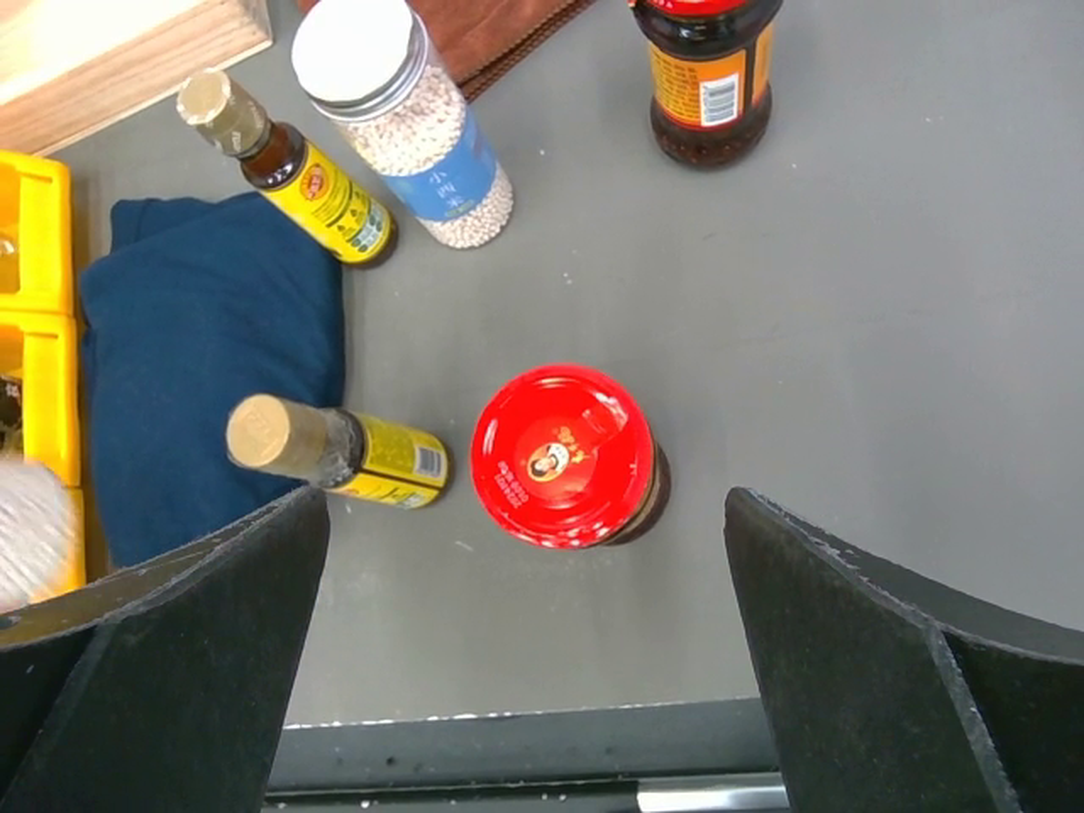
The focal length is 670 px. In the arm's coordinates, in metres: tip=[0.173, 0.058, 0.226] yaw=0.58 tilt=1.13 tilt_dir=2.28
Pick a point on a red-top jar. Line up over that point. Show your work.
Red-top jar: pixel (569, 470)
Going straight down, the gripper lands at: (592, 527)
Offset right in the image ≈ -0.007 m
Offset up in the image ≈ 0.020 m
Image right, in the arm's axes = (cos(yaw), sin(yaw)) = (cos(0.58), sin(0.58)) = (0.836, 0.548)
Image up, in the arm's axes = (-sin(yaw), cos(yaw)) = (-0.548, 0.836)
Move = offset right × image right + offset up × image up = -0.007 × (0.836, 0.548) + 0.020 × (-0.548, 0.836) = (-0.017, 0.013) m
New position = tip + move = (0.173, 0.058) + (-0.017, 0.013) = (0.156, 0.071) m
Length of the move = √((-0.017)² + 0.013²) = 0.021 m
Lined up before moving (within 0.02 m)? 0.021 ≥ 0.02, so no
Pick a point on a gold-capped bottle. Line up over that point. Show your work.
Gold-capped bottle: pixel (283, 165)
Going straight down, the gripper lands at: (592, 527)
Offset right in the image ≈ -0.154 m
Offset up in the image ≈ 0.179 m
Image right, in the arm's axes = (cos(yaw), sin(yaw)) = (cos(0.58), sin(0.58)) = (0.836, 0.548)
Image up, in the arm's axes = (-sin(yaw), cos(yaw)) = (-0.548, 0.836)
Move = offset right × image right + offset up × image up = -0.154 × (0.836, 0.548) + 0.179 × (-0.548, 0.836) = (-0.227, 0.065) m
New position = tip + move = (0.173, 0.058) + (-0.227, 0.065) = (-0.054, 0.123) m
Length of the move = √((-0.227)² + 0.065²) = 0.236 m
Lined up before moving (within 0.02 m)? 0.236 ≥ 0.02, so no
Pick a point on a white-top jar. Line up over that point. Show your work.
White-top jar: pixel (370, 71)
Going straight down, the gripper lands at: (592, 527)
Offset right in the image ≈ -0.086 m
Offset up in the image ≈ 0.186 m
Image right, in the arm's axes = (cos(yaw), sin(yaw)) = (cos(0.58), sin(0.58)) = (0.836, 0.548)
Image up, in the arm's axes = (-sin(yaw), cos(yaw)) = (-0.548, 0.836)
Move = offset right × image right + offset up × image up = -0.086 × (0.836, 0.548) + 0.186 × (-0.548, 0.836) = (-0.174, 0.108) m
New position = tip + move = (0.173, 0.058) + (-0.174, 0.108) = (-0.001, 0.166) m
Length of the move = √((-0.174)² + 0.108²) = 0.205 m
Lined up before moving (within 0.02 m)? 0.205 ≥ 0.02, so no
